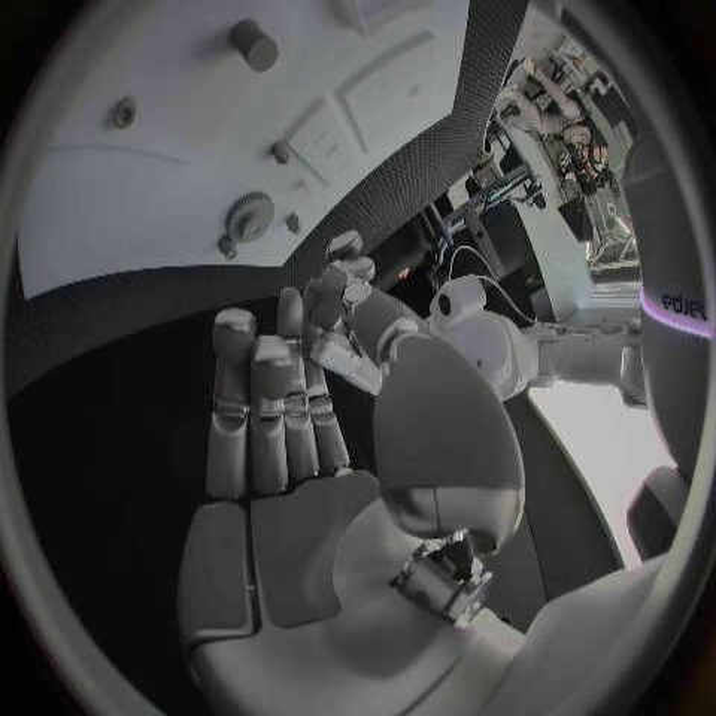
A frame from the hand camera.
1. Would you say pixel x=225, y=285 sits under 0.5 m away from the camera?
Yep.
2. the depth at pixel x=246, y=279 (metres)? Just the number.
0.316
